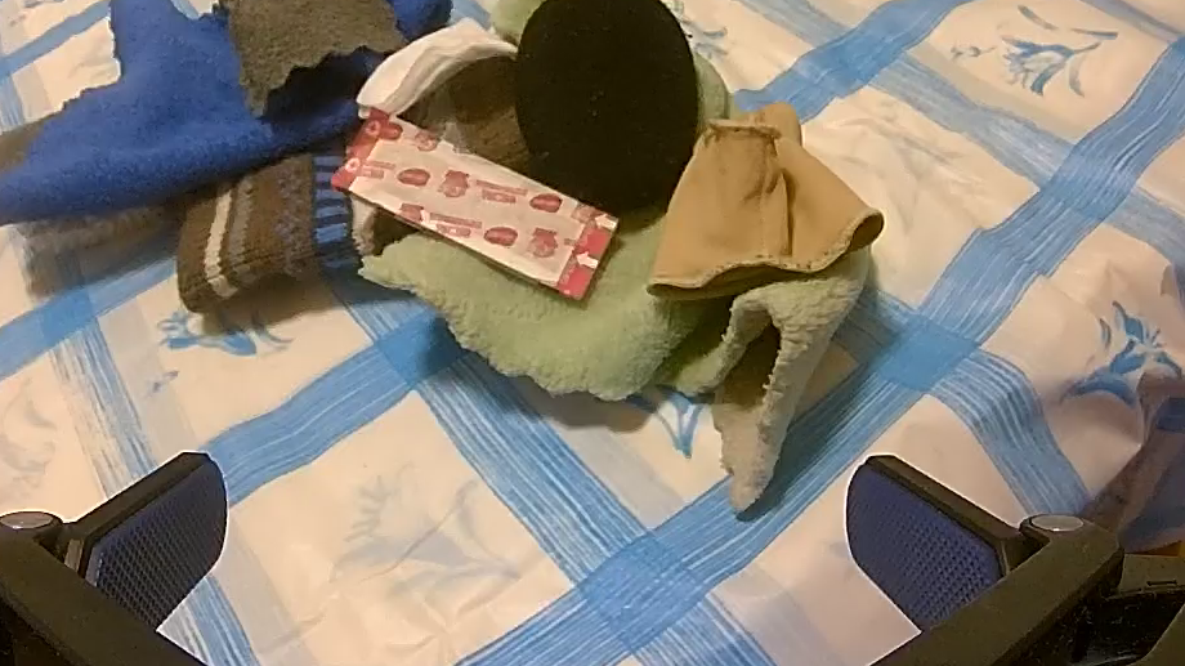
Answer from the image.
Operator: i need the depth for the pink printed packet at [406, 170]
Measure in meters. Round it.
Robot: 0.31 m.
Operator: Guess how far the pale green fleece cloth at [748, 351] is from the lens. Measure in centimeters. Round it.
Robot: 27 cm.
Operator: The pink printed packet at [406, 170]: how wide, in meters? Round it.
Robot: 0.03 m.
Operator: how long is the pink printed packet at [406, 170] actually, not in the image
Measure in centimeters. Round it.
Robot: 9 cm.
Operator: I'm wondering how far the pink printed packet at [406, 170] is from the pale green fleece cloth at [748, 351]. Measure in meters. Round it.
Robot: 0.12 m.
